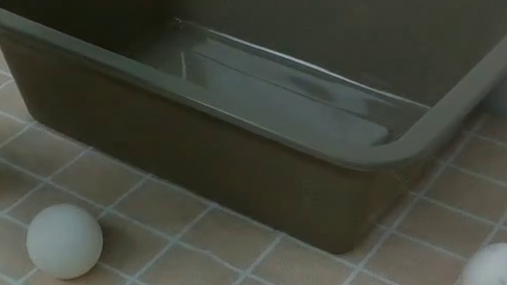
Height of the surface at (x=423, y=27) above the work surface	5 centimetres
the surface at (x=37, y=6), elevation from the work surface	6 centimetres
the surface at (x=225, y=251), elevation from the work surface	0 centimetres
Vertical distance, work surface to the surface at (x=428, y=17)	6 centimetres
